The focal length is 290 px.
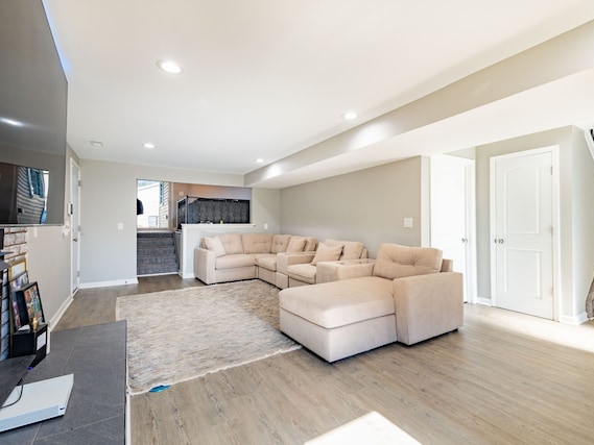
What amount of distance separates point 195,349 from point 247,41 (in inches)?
101

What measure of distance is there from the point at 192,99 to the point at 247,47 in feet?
3.40

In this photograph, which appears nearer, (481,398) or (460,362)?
(481,398)

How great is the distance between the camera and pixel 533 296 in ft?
11.8

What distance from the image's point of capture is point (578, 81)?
1.78 metres

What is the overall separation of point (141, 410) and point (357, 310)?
1712 mm

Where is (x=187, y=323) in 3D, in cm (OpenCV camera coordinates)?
(-127, 117, 334)

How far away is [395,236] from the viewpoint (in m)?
4.08

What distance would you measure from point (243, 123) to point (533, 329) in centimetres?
399

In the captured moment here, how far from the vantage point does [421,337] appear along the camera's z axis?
274cm

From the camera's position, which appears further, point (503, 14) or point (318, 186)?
point (318, 186)

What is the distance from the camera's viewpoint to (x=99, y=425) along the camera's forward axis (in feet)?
3.38

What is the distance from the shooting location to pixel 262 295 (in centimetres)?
460

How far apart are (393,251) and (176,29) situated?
10.1 feet

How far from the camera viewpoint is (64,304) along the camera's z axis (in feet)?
12.7

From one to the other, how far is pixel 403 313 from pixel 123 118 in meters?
3.57

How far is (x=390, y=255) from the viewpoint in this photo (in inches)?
141

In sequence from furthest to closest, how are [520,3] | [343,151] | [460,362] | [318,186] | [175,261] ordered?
[175,261], [318,186], [343,151], [460,362], [520,3]

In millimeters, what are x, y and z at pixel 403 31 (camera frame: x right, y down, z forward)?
(646, -1157, 1724)

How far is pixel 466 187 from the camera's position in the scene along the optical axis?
4220mm

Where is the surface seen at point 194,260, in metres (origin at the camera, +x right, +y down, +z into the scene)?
(-2.16, 0.80, 6.10)

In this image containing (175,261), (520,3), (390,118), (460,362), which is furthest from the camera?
(175,261)

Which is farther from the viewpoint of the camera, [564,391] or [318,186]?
[318,186]
